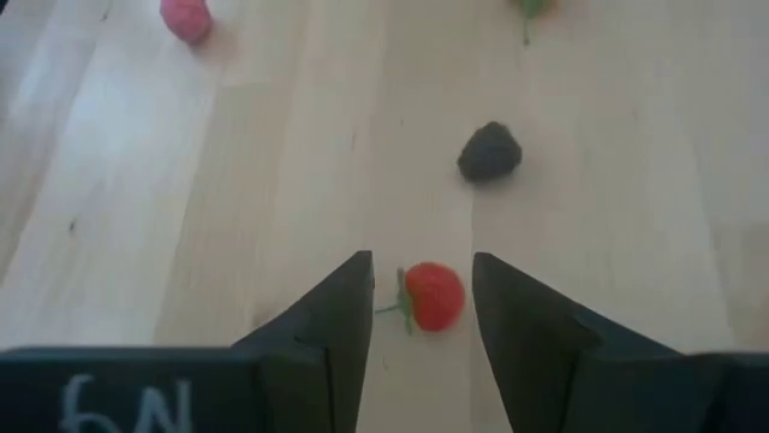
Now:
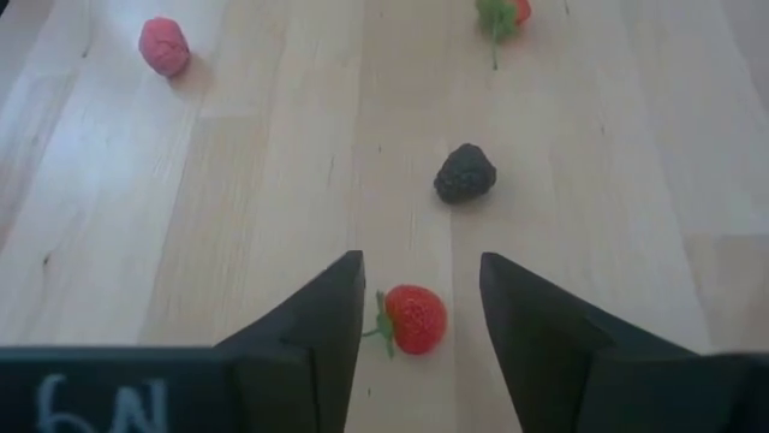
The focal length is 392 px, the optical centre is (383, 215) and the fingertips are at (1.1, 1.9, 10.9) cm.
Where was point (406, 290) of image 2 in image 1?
[426, 268]
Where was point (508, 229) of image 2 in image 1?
[532, 209]
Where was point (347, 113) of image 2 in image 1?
[369, 87]
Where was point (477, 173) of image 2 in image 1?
[502, 153]
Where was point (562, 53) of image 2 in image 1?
[597, 29]
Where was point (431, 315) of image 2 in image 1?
[450, 294]
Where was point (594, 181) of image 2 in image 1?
[622, 163]
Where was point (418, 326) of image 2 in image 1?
[436, 304]
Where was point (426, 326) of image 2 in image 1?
[443, 304]
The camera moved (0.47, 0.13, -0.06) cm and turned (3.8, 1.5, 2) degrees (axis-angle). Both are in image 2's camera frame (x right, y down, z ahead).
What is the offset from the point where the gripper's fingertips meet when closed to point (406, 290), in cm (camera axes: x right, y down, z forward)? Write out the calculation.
Match in image 1: (426, 268)
Lens distortion: small
Corrected for the turn = (426, 268) rotated by (-3.8, -1.5, -2) degrees = (418, 293)
Disparity in x = 418 - 406 = 12 px
Pixels from centre = 418 - 383 = 35 px
Depth = (focal length * move right - pixels from centre * move ahead) / disparity = (392 * 0.47 - 35 * (-0.06)) / 12 = (184.24 - (-2.1)) / 12 = 186.34 / 12 = 15.5 cm
Right of the camera = (x - centre x) * depth / focal length = (406 - 383) * 15.5 / 392 = 0.9 cm
Down from the camera = (y - centre y) * depth / focal length = (290 - 215) * 15.5 / 392 = 3.0 cm
From the fingertips = (right, down, depth) - fingertips = (0.9, 3.0, 15.5) - (1.1, 1.9, 10.9) = (-0.2, 1.1, 4.6) cm
Is that point where the fingertips would close? no
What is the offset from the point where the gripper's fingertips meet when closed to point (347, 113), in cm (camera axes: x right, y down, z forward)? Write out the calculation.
Match in image 1: (369, 87)
Lens distortion: small
Corrected for the turn = (369, 87) rotated by (-3.8, -1.5, -2) degrees = (355, 116)
Disparity in x = 355 - 347 = 8 px, too small to triangulate
Depth by eye: about 20.5 cm
Right of the camera = (x - centre x) * depth / focal length = (347 - 383) * 20.5 / 392 = -1.9 cm
Down from the camera = (y - centre y) * depth / focal length = (113 - 215) * 20.5 / 392 = -5.3 cm
From the fingertips = (right, down, depth) - fingertips = (-1.9, -5.3, 20.5) - (1.1, 1.9, 10.9) = (-3.0, -7.2, 9.6) cm
Is that point where the fingertips would close? no
